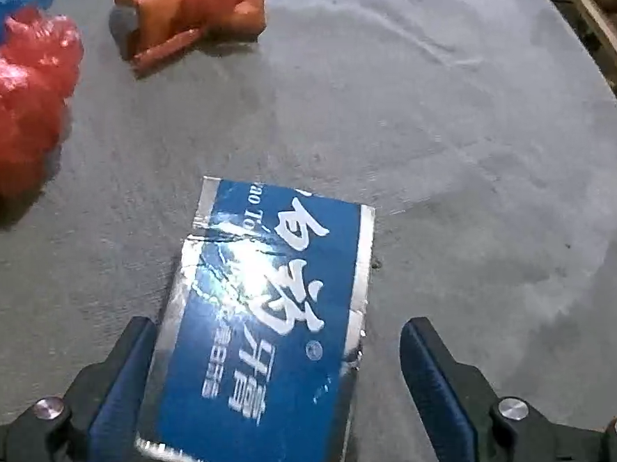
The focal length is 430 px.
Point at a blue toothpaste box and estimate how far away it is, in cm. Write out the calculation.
Location: (260, 337)
Edges: (163, 321), (358, 357)
Size in the image = √((358 - 163)² + (357 - 321)²) = 198 px
Actual size ≈ 6.4 cm
Depth = focal length × actual size / size in the image = 430 × 6.4 / 198 = 13.9 cm
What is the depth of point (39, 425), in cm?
6.5
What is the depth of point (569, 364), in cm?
18.5
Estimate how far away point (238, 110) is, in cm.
17.9
